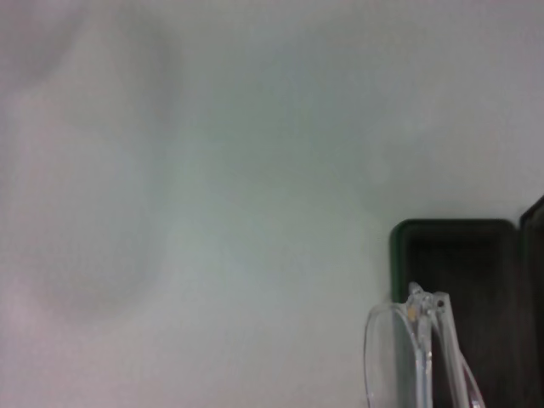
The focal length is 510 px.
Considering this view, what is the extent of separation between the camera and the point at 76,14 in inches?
11.73

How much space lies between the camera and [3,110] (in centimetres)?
28.5

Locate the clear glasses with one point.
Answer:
(399,356)

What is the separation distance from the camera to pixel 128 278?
0.270 metres

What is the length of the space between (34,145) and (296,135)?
143mm

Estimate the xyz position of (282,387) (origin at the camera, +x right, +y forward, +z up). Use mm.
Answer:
(2, 260, -91)

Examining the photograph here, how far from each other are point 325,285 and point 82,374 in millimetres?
130

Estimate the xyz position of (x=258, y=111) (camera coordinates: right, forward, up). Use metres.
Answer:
(-0.011, 0.289, 0.053)

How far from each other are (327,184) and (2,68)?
192 millimetres

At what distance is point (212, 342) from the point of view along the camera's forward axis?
26.4 centimetres

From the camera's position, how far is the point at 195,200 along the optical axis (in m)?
0.279

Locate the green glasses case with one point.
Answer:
(450,256)

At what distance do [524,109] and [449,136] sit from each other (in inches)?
1.83

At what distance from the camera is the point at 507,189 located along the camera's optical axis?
285 millimetres

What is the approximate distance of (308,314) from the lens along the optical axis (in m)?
0.269

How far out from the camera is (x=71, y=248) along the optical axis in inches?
10.72
